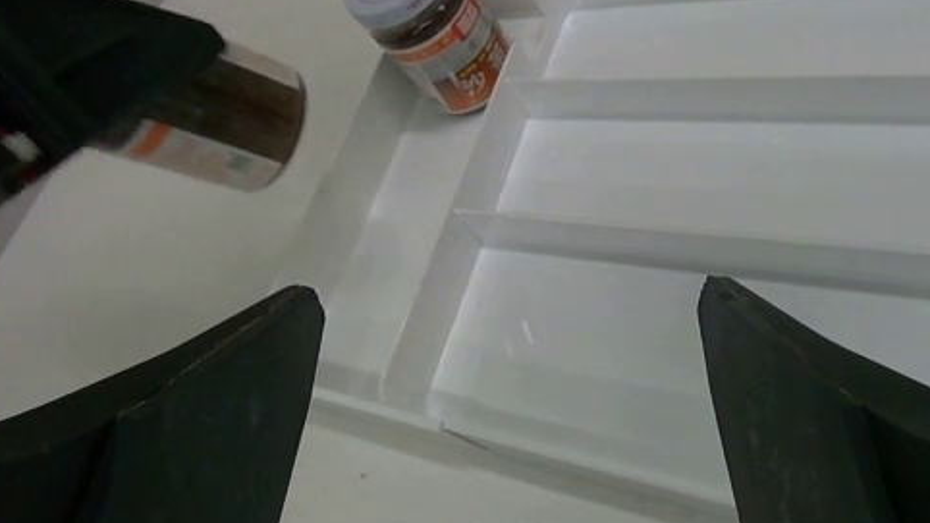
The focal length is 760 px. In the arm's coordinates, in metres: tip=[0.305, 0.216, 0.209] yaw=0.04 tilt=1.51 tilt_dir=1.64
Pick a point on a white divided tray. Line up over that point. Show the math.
White divided tray: pixel (846, 124)
Spot straight below the gripper: (742, 511)
Error right in the picture ≈ 0.076 m
Error up in the picture ≈ 0.158 m
Picture right, in the arm's axes = (cos(yaw), sin(yaw)) = (cos(0.04), sin(0.04)) = (0.999, 0.040)
Picture up, in the arm's axes = (-sin(yaw), cos(yaw)) = (-0.040, 0.999)
Move = error right × picture right + error up × picture up = 0.076 × (0.999, 0.040) + 0.158 × (-0.040, 0.999) = (0.070, 0.161) m
New position = tip + move = (0.305, 0.216) + (0.070, 0.161) = (0.375, 0.377) m
Distance to move = √(0.070² + 0.161²) = 0.176 m
Already lined up (within 0.02 m)? 0.176 ≥ 0.02, so no
